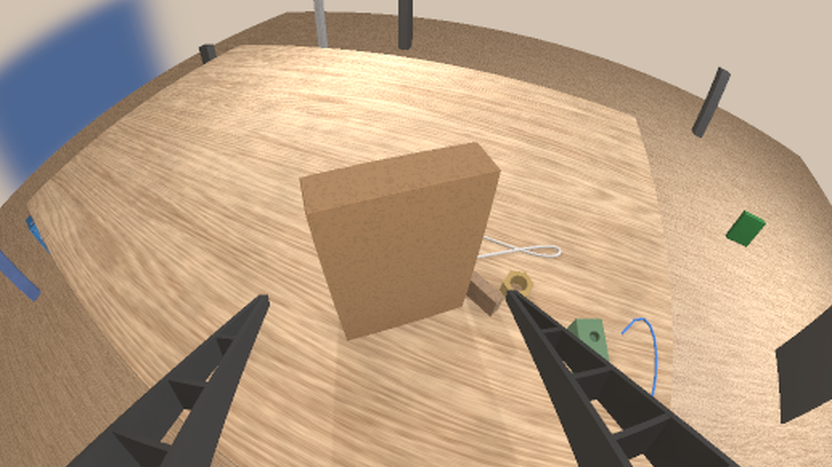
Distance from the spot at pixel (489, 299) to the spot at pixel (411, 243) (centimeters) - 16.4 cm
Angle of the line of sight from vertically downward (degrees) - 40 degrees
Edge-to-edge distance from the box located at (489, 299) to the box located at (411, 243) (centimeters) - 0.9 cm
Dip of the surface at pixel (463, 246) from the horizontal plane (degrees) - 90 degrees
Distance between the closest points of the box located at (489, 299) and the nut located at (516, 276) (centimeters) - 1.8 cm
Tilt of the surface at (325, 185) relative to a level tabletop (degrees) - 0 degrees
